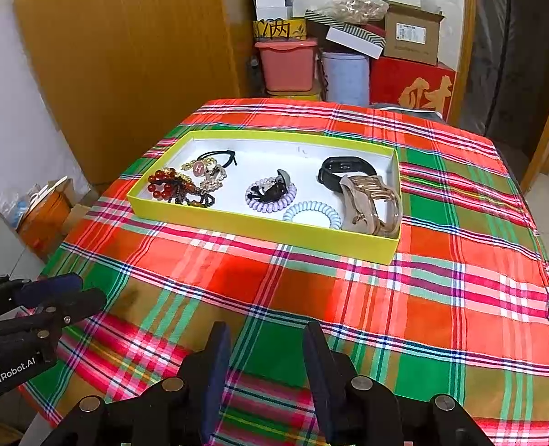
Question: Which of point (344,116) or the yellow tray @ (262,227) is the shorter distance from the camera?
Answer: The yellow tray @ (262,227).

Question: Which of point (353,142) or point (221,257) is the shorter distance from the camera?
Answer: Point (221,257).

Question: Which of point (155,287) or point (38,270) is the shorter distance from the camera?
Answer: Point (155,287).

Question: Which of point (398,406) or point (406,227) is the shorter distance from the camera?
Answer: Point (398,406).

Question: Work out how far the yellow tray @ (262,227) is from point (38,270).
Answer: 54.0 cm.

